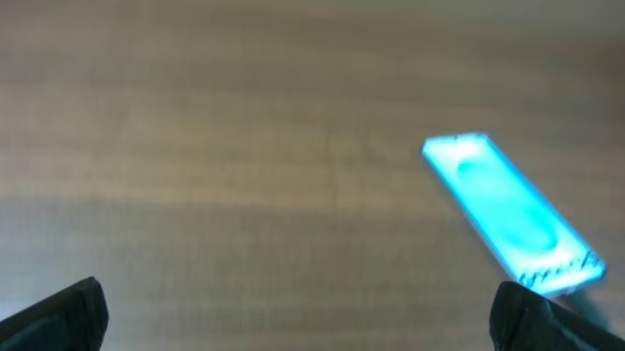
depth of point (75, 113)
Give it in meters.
0.303

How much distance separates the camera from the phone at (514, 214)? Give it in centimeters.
29.8

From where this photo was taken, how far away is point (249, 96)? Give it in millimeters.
359

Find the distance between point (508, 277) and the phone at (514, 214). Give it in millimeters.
53

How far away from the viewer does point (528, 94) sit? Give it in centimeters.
45.7

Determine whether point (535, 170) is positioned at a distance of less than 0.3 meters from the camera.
No

